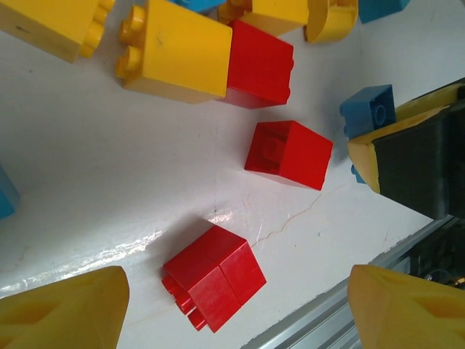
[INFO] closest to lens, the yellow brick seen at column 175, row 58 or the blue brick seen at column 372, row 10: The yellow brick.
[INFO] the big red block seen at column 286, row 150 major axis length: 49 millimetres.
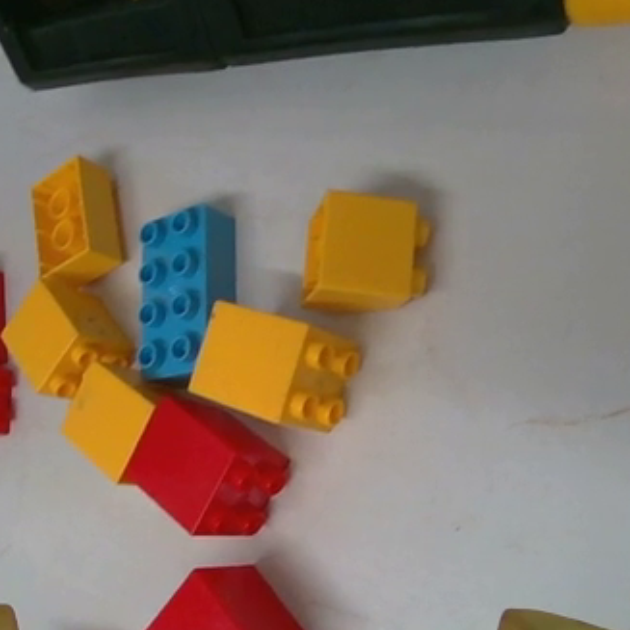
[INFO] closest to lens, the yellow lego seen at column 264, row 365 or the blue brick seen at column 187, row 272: The yellow lego.
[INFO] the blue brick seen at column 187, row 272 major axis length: 61 millimetres.
